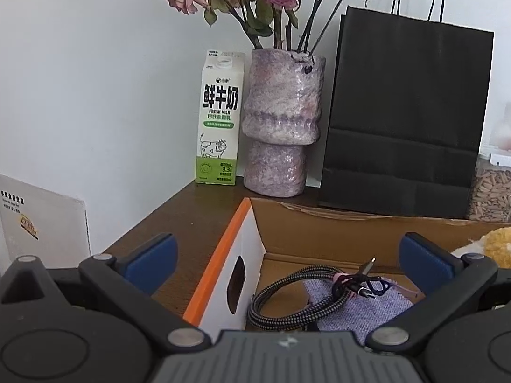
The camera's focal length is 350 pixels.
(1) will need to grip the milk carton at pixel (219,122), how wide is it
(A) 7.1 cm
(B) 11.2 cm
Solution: (A) 7.1 cm
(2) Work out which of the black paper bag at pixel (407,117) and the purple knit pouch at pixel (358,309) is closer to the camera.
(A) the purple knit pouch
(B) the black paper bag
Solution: (A) the purple knit pouch
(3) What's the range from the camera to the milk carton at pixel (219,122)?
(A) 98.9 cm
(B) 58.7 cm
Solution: (B) 58.7 cm
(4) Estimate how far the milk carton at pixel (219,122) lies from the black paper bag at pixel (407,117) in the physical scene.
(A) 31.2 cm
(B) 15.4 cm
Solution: (A) 31.2 cm
